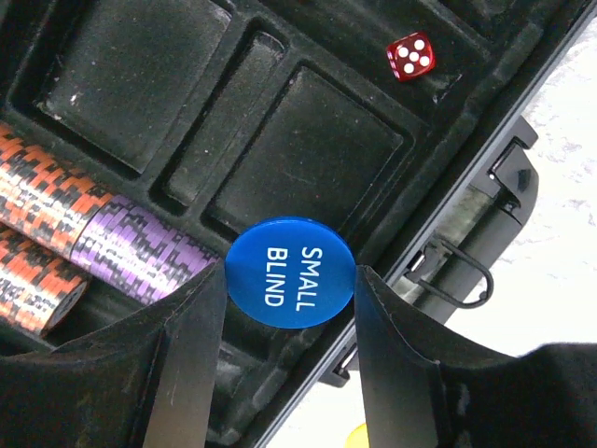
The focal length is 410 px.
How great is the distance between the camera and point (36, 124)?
19.3 centimetres

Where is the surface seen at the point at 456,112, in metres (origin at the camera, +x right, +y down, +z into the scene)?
(0.072, -0.051, 0.182)

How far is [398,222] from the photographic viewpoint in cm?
18.9

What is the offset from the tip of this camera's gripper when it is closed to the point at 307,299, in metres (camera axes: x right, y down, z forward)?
(0.006, 0.010, 0.001)

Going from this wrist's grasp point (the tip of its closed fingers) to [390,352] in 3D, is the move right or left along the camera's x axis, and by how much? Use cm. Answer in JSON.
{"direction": "right", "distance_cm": 2.1}

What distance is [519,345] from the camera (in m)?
0.254

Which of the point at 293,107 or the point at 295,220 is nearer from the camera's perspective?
the point at 295,220

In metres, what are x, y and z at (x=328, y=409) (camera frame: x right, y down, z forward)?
(0.020, 0.121, 0.263)

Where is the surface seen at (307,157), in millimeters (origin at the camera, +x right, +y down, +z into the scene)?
(5, -35, 214)

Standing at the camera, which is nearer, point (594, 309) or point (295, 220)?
point (295, 220)

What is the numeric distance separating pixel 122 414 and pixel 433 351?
0.052 m

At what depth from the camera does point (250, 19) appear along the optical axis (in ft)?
0.601

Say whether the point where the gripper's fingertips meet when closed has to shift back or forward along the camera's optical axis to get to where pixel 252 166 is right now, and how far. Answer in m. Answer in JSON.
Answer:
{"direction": "forward", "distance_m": 0.065}

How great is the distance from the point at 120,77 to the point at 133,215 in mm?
71

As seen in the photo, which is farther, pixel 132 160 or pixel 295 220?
pixel 132 160

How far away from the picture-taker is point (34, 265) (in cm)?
19.7

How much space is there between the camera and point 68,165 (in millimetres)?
193

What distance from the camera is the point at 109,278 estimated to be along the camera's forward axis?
191mm

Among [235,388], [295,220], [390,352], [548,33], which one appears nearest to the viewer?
[390,352]

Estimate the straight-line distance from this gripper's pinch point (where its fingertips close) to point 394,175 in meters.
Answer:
0.083

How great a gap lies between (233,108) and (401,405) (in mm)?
173

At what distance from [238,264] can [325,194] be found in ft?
0.290

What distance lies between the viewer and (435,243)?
0.691 feet

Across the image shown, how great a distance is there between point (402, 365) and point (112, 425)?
47 mm

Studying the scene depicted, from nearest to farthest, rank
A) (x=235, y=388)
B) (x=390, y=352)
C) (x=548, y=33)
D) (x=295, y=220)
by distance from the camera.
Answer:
(x=390, y=352), (x=295, y=220), (x=548, y=33), (x=235, y=388)

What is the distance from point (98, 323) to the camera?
235 millimetres
